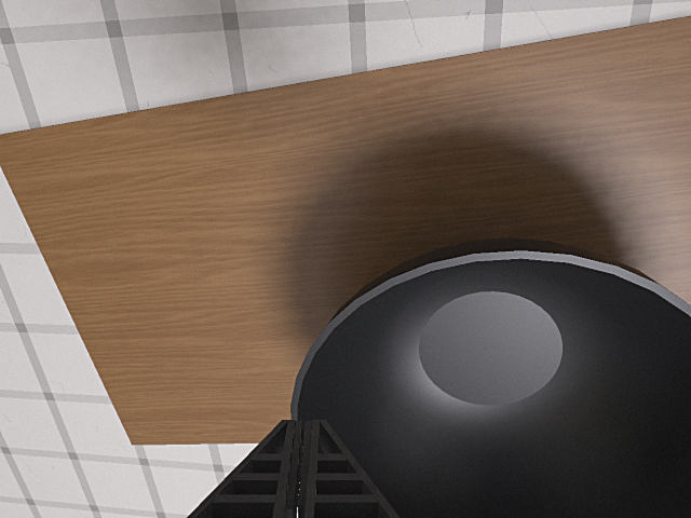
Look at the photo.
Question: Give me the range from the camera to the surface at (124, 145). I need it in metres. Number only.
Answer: 0.259

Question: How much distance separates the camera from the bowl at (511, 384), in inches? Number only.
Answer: 11.1

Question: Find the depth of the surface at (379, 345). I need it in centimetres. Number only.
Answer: 27.3

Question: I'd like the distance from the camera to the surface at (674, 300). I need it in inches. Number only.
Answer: 7.0

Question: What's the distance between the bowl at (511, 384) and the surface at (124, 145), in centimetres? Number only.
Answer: 23.6

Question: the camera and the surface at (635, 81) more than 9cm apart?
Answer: yes

